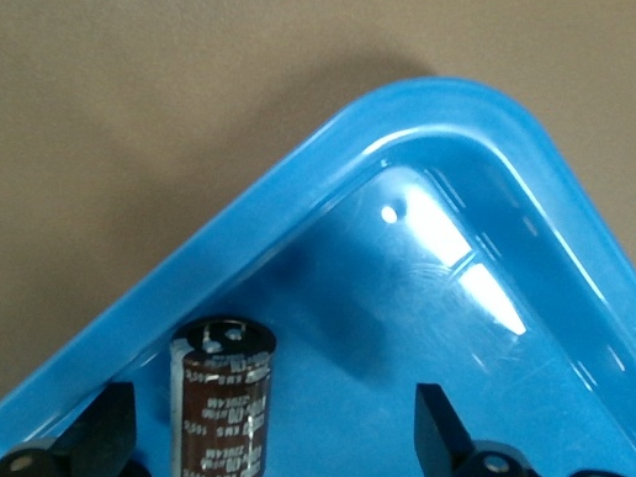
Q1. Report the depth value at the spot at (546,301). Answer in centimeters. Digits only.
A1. 15.0

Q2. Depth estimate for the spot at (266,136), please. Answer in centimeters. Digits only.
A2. 13.9

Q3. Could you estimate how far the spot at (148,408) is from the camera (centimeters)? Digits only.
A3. 15.5

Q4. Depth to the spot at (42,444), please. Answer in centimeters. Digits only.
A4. 12.4

